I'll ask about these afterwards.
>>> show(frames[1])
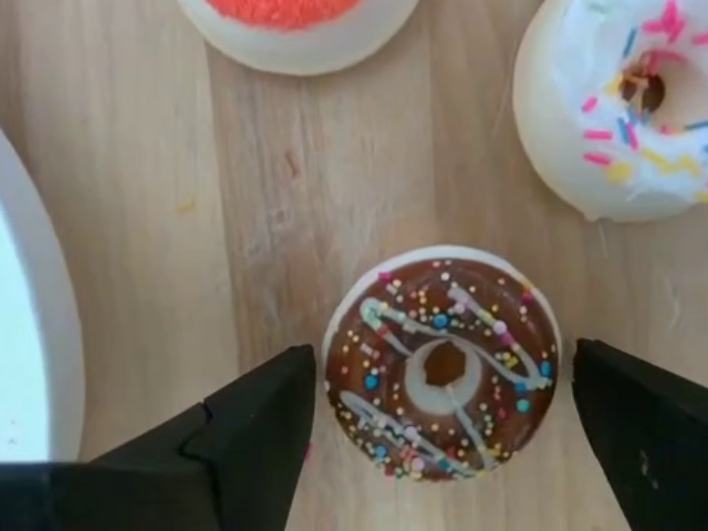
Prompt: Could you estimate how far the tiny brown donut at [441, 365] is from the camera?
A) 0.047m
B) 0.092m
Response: B)

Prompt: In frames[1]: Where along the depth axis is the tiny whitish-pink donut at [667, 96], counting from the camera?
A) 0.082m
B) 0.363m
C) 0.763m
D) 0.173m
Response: A)

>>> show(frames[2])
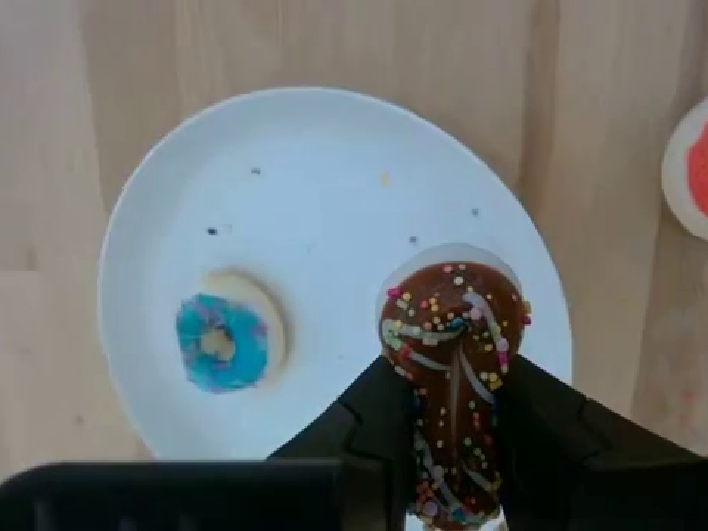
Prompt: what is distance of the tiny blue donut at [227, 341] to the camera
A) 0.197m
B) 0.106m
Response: A)

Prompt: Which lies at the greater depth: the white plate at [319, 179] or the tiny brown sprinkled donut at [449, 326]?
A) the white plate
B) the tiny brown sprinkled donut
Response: A)

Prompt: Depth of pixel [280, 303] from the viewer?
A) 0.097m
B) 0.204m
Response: B)

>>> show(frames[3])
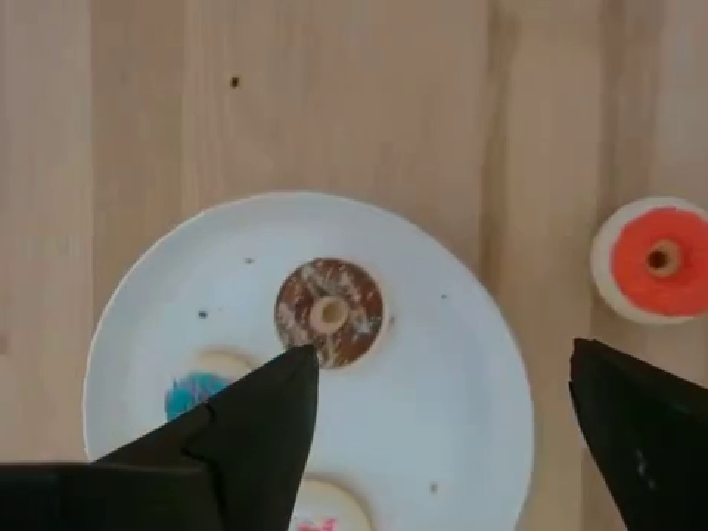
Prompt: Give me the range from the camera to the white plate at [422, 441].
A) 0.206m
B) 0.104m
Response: A)

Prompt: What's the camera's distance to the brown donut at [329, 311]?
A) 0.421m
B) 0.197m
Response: B)

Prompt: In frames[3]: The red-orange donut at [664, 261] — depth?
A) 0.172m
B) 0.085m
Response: A)

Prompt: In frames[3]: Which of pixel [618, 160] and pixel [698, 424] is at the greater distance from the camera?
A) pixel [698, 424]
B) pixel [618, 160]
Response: B)

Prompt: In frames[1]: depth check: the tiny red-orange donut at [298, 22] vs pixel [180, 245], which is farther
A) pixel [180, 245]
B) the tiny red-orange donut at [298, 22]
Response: A)

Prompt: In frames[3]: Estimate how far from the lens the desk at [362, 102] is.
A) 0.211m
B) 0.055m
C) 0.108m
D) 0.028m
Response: A)

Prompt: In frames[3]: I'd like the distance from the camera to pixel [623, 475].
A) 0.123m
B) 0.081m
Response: B)

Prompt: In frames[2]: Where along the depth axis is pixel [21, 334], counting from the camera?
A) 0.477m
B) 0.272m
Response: B)

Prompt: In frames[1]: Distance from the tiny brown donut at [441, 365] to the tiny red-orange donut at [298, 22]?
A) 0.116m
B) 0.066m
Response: B)

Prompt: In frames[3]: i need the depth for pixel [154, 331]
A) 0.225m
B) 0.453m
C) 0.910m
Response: A)

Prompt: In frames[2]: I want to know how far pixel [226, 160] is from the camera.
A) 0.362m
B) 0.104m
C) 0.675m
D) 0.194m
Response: D)

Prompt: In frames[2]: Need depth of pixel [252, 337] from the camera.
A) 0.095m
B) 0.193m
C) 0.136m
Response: B)

